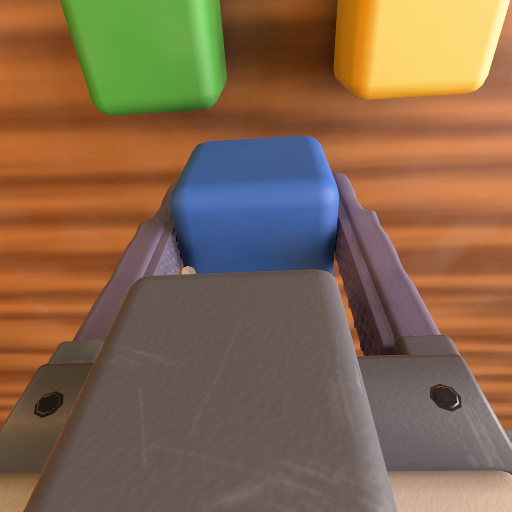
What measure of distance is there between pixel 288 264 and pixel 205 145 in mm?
65

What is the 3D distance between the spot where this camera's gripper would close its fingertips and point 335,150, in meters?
0.089

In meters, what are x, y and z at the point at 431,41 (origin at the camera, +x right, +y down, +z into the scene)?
(0.071, -0.087, 0.140)

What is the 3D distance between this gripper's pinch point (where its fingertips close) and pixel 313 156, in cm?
4.2

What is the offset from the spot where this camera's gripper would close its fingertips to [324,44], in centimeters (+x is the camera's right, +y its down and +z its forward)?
(3.7, -8.8, 2.6)

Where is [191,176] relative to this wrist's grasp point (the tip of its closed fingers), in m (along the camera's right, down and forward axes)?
(-0.024, 0.002, -0.044)

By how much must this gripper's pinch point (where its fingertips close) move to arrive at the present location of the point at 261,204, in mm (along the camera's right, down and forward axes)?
(1, 13, -52)

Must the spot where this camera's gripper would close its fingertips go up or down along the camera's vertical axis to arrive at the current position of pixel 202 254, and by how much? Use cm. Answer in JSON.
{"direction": "down", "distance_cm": 3.0}

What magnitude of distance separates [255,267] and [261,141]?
0.057 meters

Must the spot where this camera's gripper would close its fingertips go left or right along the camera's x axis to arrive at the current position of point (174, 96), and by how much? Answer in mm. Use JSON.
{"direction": "left", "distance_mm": 38}

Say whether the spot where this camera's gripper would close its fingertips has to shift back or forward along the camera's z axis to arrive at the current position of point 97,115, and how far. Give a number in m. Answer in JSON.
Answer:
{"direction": "forward", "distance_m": 0.051}

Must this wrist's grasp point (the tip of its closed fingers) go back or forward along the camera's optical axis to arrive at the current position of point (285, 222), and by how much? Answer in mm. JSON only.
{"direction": "back", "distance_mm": 49}

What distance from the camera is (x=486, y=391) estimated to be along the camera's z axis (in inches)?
14.95

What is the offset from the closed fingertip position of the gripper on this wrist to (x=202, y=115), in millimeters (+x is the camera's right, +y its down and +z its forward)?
(-35, -58, 50)

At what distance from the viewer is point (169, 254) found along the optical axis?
0.119 m

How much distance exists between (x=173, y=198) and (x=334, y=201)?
0.178 feet

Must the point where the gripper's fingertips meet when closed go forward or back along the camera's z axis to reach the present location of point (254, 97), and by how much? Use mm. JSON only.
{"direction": "forward", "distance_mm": 43}

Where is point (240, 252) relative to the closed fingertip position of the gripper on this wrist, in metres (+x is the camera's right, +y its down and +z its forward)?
(-0.007, 0.029, -0.041)

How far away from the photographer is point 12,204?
255 millimetres

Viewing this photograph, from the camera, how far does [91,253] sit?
280 mm
